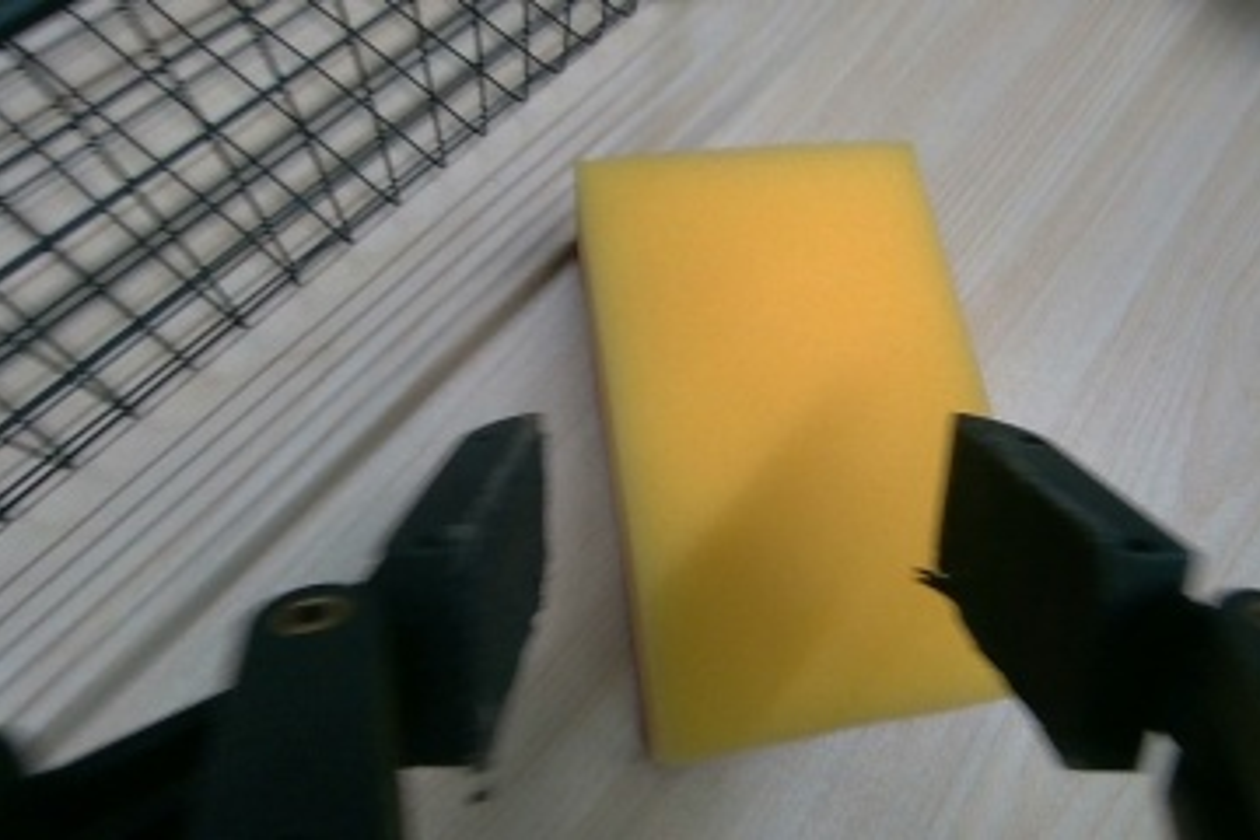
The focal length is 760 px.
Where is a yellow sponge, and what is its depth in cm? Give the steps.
Pixel: (789, 372)
Edges: (759, 153), (837, 725)
Size in pixels = √((837 − 759)² + (725 − 153)²) = 577 px
True size ≈ 10.7 cm
Depth = focal length × true size / size in pixels = 760 × 10.7 / 577 = 14.1 cm
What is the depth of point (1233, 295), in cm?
19.6
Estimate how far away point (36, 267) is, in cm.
14.9
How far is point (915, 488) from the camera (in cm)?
13.5
